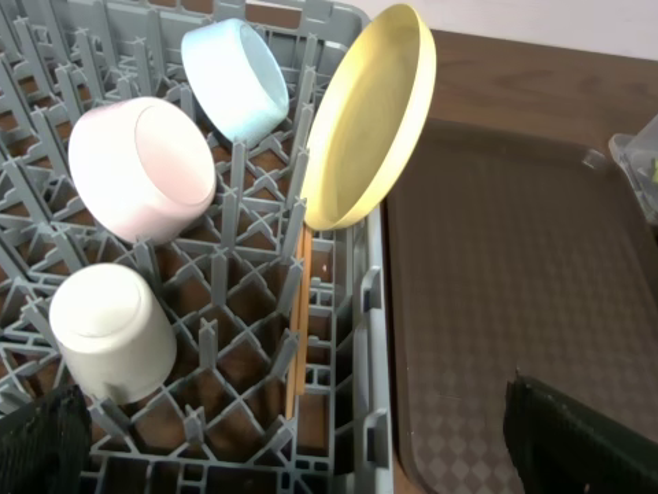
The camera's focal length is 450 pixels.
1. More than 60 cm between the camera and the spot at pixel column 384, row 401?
no
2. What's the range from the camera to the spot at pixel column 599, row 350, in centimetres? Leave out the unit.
43.4
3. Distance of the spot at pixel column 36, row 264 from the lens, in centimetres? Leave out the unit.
34.7
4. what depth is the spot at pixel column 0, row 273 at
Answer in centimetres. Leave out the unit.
34.6
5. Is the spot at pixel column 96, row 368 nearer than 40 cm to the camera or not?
yes
